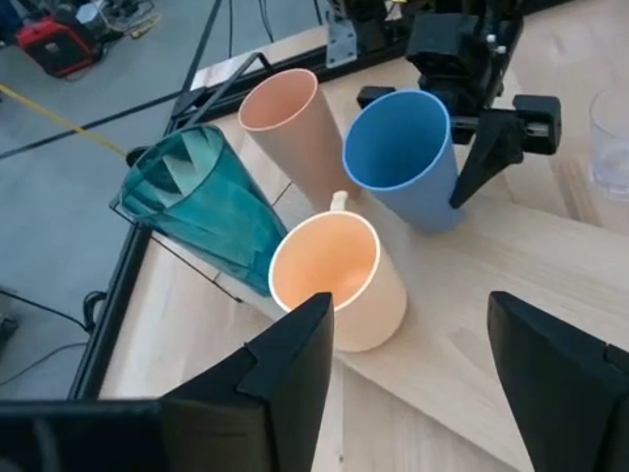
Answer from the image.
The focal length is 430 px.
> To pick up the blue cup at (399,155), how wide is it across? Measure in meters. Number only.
0.077
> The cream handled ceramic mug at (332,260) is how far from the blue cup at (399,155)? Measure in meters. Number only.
0.102
